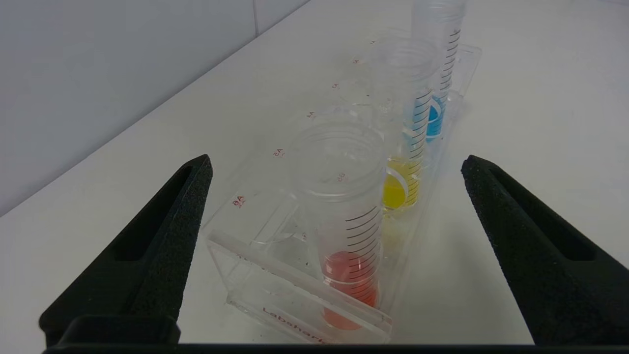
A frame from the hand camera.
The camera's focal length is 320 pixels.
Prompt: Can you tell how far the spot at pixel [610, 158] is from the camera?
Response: About 28 cm from the camera.

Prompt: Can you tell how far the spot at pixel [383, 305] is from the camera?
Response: About 19 cm from the camera.

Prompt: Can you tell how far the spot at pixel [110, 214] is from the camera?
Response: About 23 cm from the camera.

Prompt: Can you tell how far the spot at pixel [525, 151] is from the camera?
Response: About 28 cm from the camera.

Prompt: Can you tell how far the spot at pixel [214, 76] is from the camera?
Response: About 35 cm from the camera.

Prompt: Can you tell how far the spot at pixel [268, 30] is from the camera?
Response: About 44 cm from the camera.

